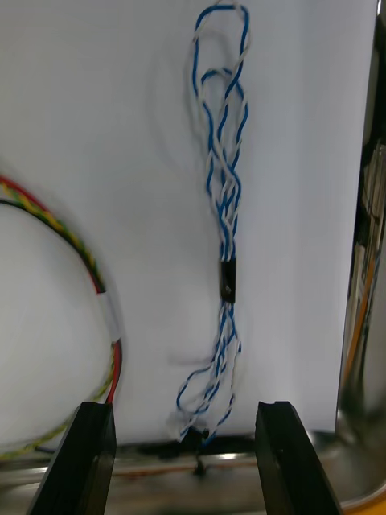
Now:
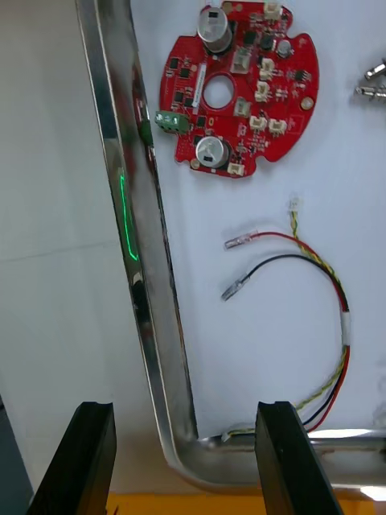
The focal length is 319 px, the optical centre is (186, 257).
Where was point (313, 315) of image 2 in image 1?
[56, 296]
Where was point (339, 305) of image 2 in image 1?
[91, 282]
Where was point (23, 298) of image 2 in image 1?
out of view
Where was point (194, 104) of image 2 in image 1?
out of view
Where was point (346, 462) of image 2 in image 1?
[130, 487]
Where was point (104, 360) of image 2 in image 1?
out of view
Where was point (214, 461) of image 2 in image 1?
out of view
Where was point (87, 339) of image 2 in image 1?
out of view
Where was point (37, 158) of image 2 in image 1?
out of view
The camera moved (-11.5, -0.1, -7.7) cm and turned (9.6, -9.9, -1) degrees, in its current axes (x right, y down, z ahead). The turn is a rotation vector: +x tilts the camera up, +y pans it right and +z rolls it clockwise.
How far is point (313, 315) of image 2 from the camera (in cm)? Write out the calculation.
Match in image 1: (56, 296)
Lens distortion: small
Corrected for the turn = (56, 296) rotated by (-9.6, 9.9, 1) degrees = (112, 347)
Disparity in x = 112 - 313 = -201 px
Pixels from centre = 112 - 186 = -74 px
Depth = (focal length * move right - pixels from centre * move ahead) / disparity = (319 * (-11.5) - (-74) * (-7.7)) / (-201) = (-3668.5 - 569.8) / (-201) = -4238.3 / (-201) = 21.1 cm
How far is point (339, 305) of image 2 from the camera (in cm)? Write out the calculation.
Match in image 1: (91, 282)
Lens distortion: small
Corrected for the turn = (91, 282) rotated by (-9.6, 9.9, 1) degrees = (146, 334)
Disparity in x = 146 - 339 = -193 px
Pixels from centre = 146 - 186 = -40 px
Depth = (focal length * move right - pixels from centre * move ahead) / disparity = (319 * (-11.5) - (-40) * (-7.7)) / (-193) = (-3668.5 - 308) / (-193) = -3976.5 / (-193) = 20.6 cm
